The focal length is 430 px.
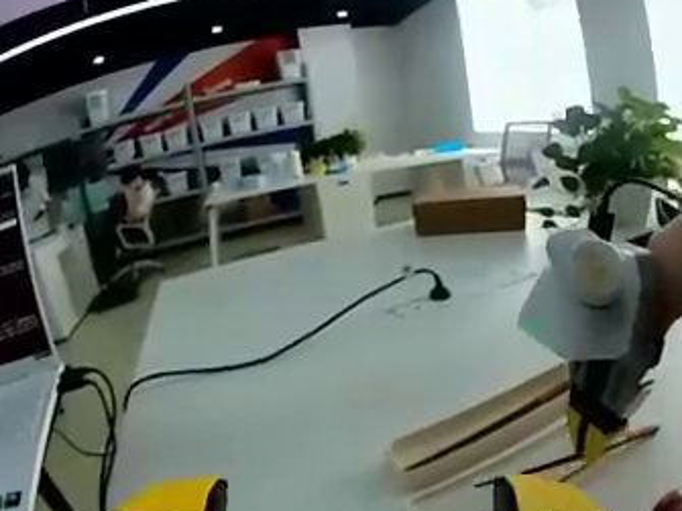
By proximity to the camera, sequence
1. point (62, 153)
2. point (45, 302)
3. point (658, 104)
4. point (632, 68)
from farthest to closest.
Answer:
1. point (62, 153)
2. point (45, 302)
3. point (632, 68)
4. point (658, 104)

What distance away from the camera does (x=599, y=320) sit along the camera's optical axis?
0.209m

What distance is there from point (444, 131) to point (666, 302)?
16.958ft

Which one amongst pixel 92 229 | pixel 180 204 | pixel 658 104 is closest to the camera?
pixel 658 104

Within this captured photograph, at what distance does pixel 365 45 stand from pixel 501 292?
563.7cm

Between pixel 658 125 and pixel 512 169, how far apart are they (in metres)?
1.846

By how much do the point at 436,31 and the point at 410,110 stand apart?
1307 millimetres

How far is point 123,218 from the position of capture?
4159mm

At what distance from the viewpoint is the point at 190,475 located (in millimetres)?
405

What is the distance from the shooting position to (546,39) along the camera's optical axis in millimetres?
3079

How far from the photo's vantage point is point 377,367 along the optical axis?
564 mm

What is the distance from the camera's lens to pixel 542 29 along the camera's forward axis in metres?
3.087

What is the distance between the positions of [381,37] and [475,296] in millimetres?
5748

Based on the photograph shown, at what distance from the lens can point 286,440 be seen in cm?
44.5

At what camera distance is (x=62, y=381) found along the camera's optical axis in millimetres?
404

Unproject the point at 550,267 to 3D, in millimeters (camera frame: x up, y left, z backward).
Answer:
(-6, -123, -233)

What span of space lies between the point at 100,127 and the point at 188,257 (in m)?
2.384

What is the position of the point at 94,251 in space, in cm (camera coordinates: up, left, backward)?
(8.1, 259.3, -400.3)

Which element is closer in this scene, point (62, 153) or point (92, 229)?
point (62, 153)

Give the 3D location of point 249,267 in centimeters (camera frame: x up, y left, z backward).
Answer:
(-3.1, 24.8, -114.9)

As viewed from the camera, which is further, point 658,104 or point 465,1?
point 465,1

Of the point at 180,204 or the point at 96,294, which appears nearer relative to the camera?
the point at 96,294

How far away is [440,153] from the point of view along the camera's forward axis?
3601 mm
